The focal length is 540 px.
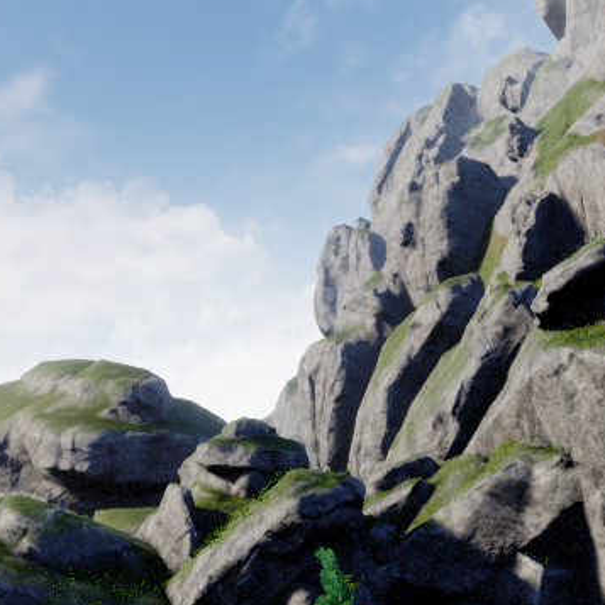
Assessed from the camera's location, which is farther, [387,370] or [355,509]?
[387,370]

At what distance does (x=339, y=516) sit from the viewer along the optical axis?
106ft

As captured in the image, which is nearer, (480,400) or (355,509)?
(355,509)

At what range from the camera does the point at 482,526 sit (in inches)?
1345

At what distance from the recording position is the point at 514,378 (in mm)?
39371

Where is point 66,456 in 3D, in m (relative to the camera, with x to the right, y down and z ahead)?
(-23.00, 14.46, 56.15)

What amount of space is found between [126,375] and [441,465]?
132 feet

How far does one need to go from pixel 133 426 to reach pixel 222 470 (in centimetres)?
2159

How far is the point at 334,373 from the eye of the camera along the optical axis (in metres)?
73.8

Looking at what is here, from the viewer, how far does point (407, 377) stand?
67.5 m

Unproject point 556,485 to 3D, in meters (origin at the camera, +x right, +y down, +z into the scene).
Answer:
(14.71, 10.23, 33.44)

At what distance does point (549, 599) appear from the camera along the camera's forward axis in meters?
33.1

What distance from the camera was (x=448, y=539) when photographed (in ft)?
113

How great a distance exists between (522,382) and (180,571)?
23.9 metres

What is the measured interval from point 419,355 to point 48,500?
43.0 m

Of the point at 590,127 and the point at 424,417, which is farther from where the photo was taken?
the point at 590,127

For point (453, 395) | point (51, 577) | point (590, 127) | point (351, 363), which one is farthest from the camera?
point (351, 363)

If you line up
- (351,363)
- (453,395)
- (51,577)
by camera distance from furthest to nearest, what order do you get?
(351,363) > (453,395) > (51,577)

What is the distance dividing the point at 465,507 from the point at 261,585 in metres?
12.5

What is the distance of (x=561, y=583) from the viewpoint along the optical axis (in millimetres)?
33527

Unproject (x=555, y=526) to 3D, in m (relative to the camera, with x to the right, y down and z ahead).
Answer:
(14.44, 12.40, 33.42)

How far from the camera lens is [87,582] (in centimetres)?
3330

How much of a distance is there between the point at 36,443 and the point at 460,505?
43.7m
